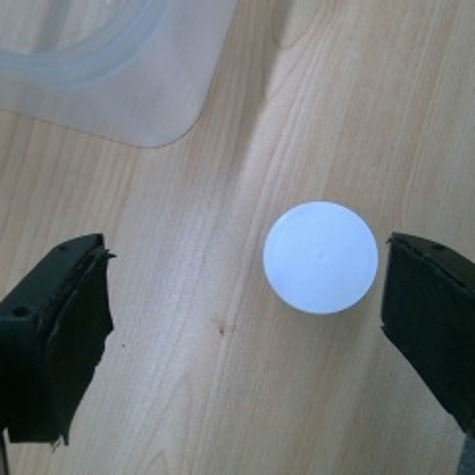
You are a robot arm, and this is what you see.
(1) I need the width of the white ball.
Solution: approximately 39 mm
